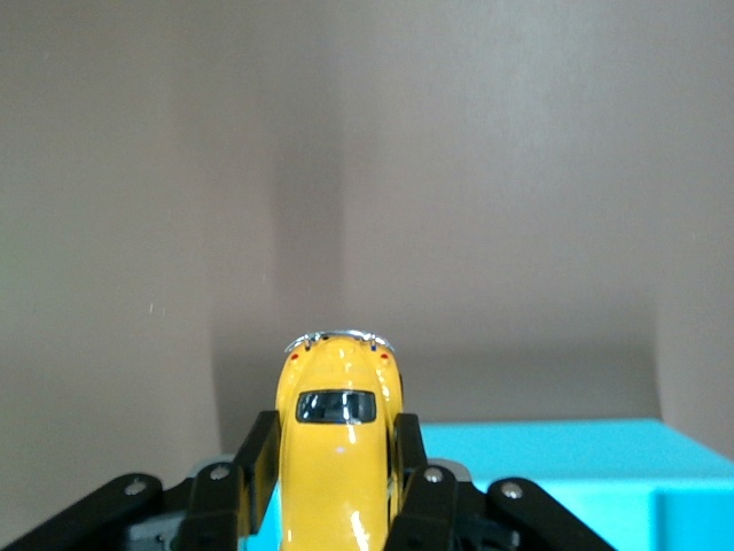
Q: How far does the camera sit from the point at 188,158?
A: 0.337 meters.
Q: Which would the camera see as farther away: the point at 95,527 or the point at 289,200?
A: The point at 289,200.
Q: What's the camera depth reading for the point at 318,509?
A: 0.137 meters.
Q: Please estimate how far the point at 188,158 lies from the point at 383,481.
A: 0.288 meters.
Q: Please determine how far apart the point at 289,200 and the point at 228,117 are.
A: 0.077 meters.
Q: How far away from the viewer does the point at 228,117 sit?
A: 0.331 meters.
Q: How long would a straight line from the point at 318,509 to the point at 415,176 be?
A: 0.240 meters.
